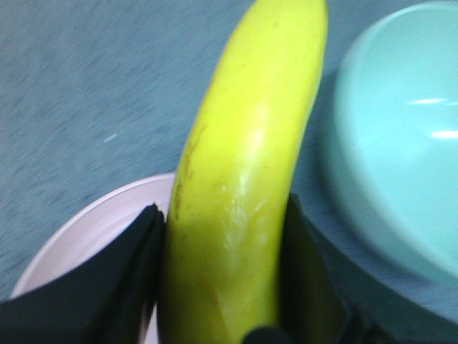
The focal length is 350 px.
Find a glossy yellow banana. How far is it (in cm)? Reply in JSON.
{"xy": [234, 173], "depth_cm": 10.1}
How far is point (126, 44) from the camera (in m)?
0.32
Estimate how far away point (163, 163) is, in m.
0.27
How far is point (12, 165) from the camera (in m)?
0.25
